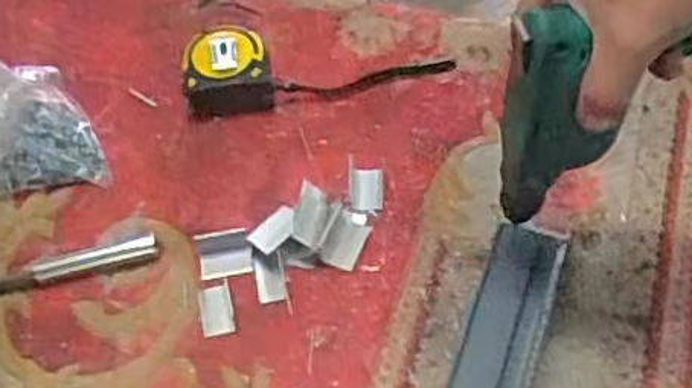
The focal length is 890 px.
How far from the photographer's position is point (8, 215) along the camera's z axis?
0.72m

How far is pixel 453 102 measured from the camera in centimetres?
76.7

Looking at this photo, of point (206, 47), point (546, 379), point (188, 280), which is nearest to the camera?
point (546, 379)

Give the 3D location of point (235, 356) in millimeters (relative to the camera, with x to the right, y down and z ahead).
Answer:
(-81, 118, 647)

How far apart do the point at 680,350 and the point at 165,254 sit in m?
0.38

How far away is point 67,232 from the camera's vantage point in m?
0.70

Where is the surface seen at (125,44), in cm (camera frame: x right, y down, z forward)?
(-20.6, -14.0, 81.4)

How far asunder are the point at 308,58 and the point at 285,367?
29.0 cm

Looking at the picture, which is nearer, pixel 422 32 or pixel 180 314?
pixel 180 314

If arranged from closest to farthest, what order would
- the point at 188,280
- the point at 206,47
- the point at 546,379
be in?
1. the point at 546,379
2. the point at 188,280
3. the point at 206,47

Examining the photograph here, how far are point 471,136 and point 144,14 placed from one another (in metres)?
0.33

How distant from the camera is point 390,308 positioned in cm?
66.4

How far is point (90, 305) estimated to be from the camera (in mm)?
673

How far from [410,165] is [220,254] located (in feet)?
0.56

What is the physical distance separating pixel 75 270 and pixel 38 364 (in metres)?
0.08

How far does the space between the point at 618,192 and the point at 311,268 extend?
24.8 centimetres

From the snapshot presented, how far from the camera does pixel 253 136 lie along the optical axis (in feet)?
2.46

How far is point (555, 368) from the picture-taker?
61.5 cm

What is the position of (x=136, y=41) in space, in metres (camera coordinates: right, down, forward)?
(-0.197, -0.143, 0.818)

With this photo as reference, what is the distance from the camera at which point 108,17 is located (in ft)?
2.69

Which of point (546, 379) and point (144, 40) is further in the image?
point (144, 40)

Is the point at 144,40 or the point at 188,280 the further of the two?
the point at 144,40

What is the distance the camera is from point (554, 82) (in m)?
0.48
